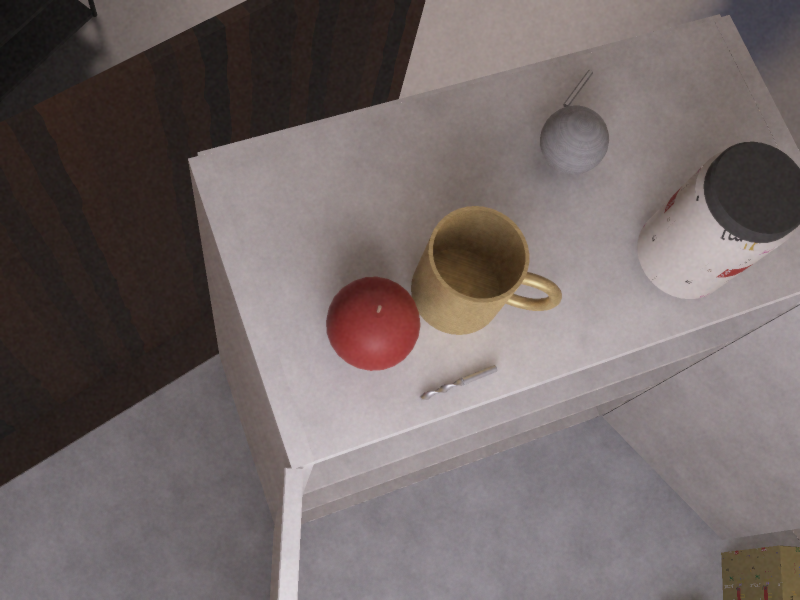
- How far does the mug near <475, 270> lie from the point of view of this shot in millimeters?
- Roughly 783 mm
- From this vantage point, how far off is the jar near <722, 220> in millimeters?
- Roughly 680 mm
- Is the spot at pixel <37, 536> or is the spot at pixel <554, 270> the farther one from the camera?
- The spot at pixel <37, 536>
- 1000 mm: is the ball near <574, 139> farther than that from the camera? Write 1 for yes and 0 for no.
- 0
- The spot at pixel <364, 494> nearer to the lens than the spot at pixel <381, 322>? Write 1 for yes and 0 for no.
- 0
- What is the distance between the camera and the spot at pixel <384, 431> in millimeters?
- Roughly 737 mm
- I need to know if the spot at pixel <233, 569> is closer than 600 mm to the camera. Write 1 for yes and 0 for no.
- 0
